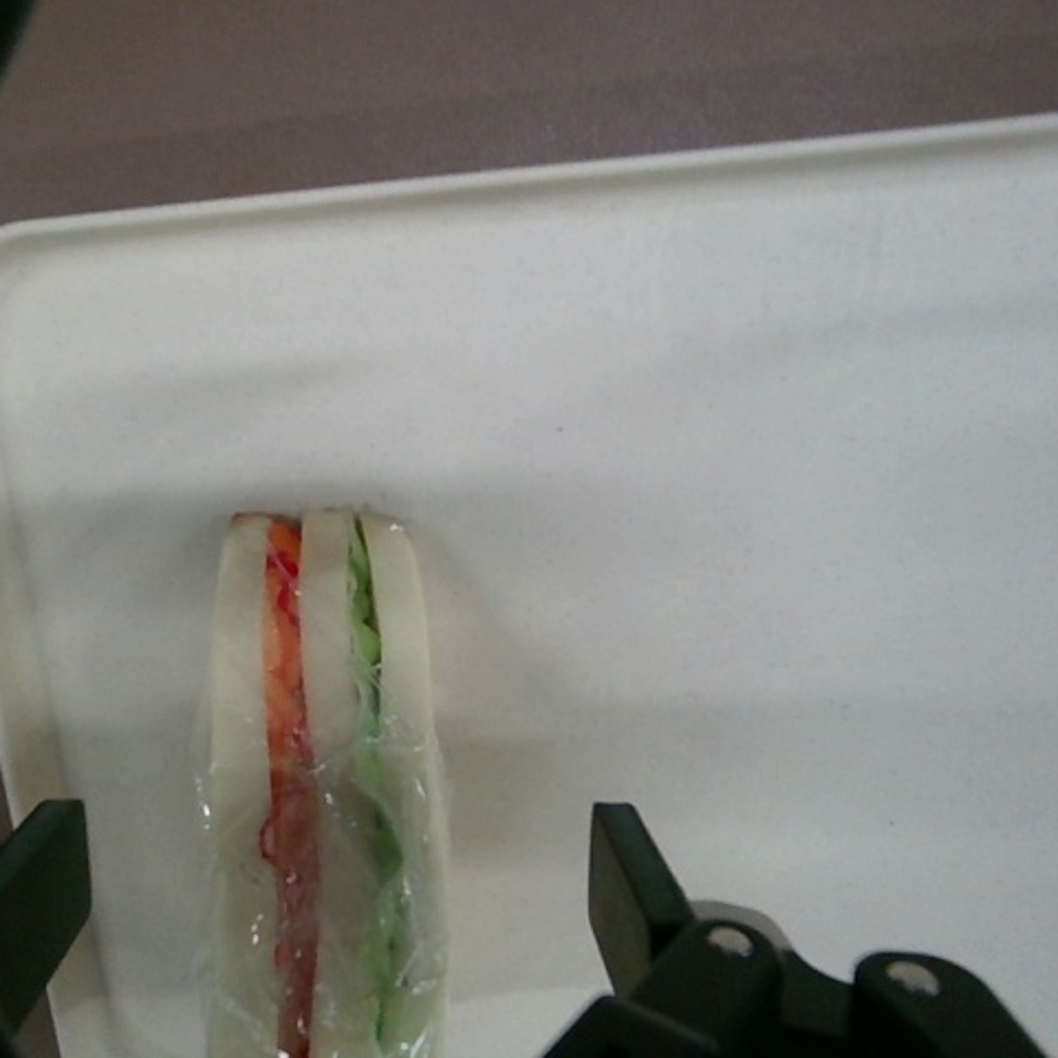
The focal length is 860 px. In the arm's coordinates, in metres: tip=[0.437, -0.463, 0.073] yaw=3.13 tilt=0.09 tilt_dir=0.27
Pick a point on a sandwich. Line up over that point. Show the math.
Sandwich: pixel (327, 772)
Going straight down, the gripper lands at: (358, 772)
Gap right in the image ≈ -0.007 m
Gap up in the image ≈ -0.001 m
Image right, in the arm's axes = (cos(yaw), sin(yaw)) = (cos(3.13), sin(3.13)) = (-1.000, 0.012)
Image up, in the arm's axes = (-sin(yaw), cos(yaw)) = (-0.012, -1.000)
Move = gap right × image right + gap up × image up = -0.007 × (-1.000, 0.012) + (-0.001) × (-0.012, -1.000) = (0.007, 0.001) m
Target = tip + move = (0.437, -0.463) + (0.007, 0.001) = (0.444, -0.462) m
Length of the move = √(0.007² + 0.001²) = 0.007 m
Lined up already (within 0.02 m)? 0.007 < 0.02, so yes
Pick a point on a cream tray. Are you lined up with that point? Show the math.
Cream tray: pixel (757, 441)
Going straight down, the gripper lands at: (358, 772)
Gap right in the image ≈ 0.093 m
Gap up in the image ≈ 0.065 m
Image right, in the arm's axes = (cos(yaw), sin(yaw)) = (cos(3.13), sin(3.13)) = (-1.000, 0.012)
Image up, in the arm's axes = (-sin(yaw), cos(yaw)) = (-0.012, -1.000)
Move = gap right × image right + gap up × image up = 0.093 × (-1.000, 0.012) + 0.065 × (-0.012, -1.000) = (-0.094, -0.064) m
Target = tip + move = (0.437, -0.463) + (-0.094, -0.064) = (0.343, -0.527) m
Length of the move = √((-0.094)² + (-0.064)²) = 0.114 m
Lined up (within 0.02 m)? 0.114 ≥ 0.02, so no
